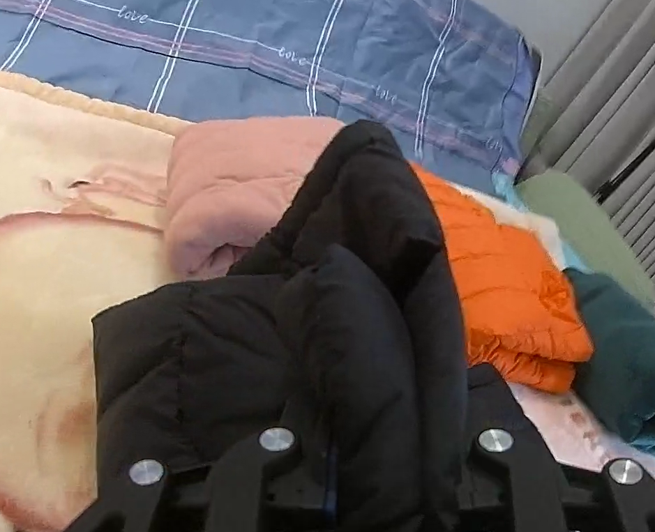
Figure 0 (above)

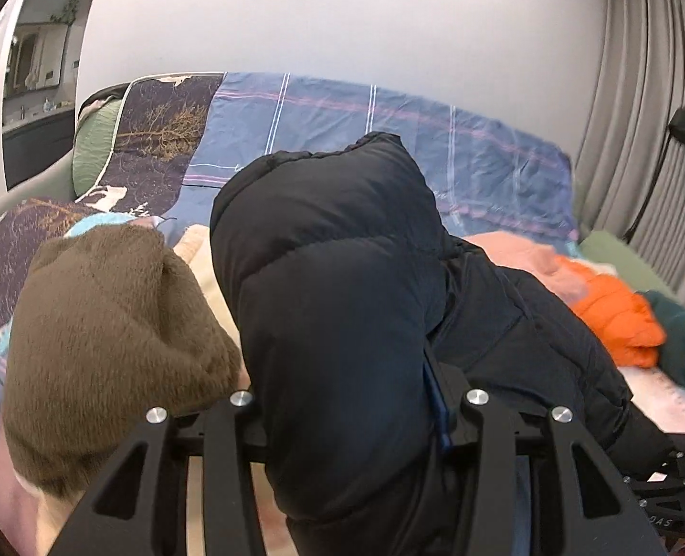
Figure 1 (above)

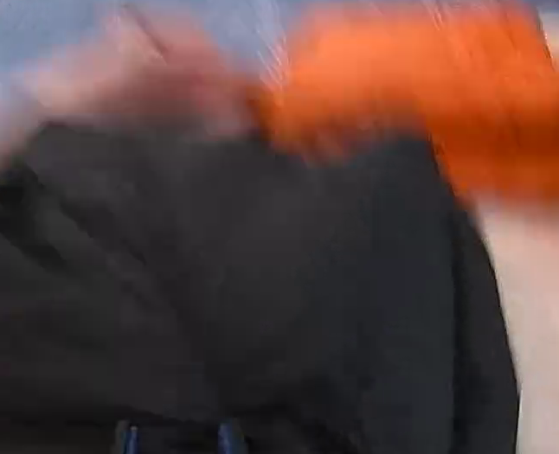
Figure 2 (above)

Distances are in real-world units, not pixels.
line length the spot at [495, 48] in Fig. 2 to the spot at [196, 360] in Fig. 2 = 30 cm
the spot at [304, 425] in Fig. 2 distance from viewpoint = 14 cm
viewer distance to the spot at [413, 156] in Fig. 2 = 20 cm
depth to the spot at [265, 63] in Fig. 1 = 88 cm
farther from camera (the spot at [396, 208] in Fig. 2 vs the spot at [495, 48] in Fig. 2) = the spot at [495, 48] in Fig. 2
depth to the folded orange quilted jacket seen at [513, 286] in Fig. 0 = 44 cm
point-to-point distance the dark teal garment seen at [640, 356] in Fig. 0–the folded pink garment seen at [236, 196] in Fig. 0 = 49 cm
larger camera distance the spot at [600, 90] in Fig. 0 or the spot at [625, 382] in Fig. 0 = the spot at [600, 90] in Fig. 0
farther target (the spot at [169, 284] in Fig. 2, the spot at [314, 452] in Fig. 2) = the spot at [169, 284] in Fig. 2
